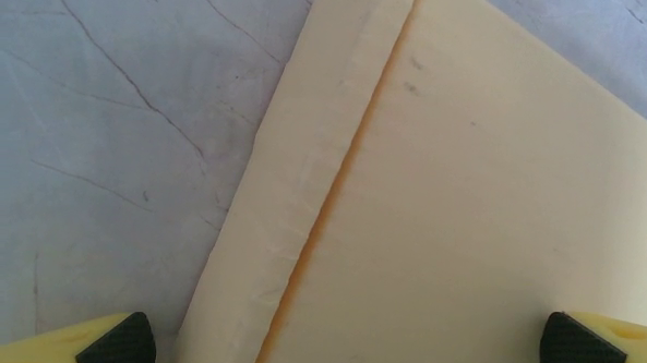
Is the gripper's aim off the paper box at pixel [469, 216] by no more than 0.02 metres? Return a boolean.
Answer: False
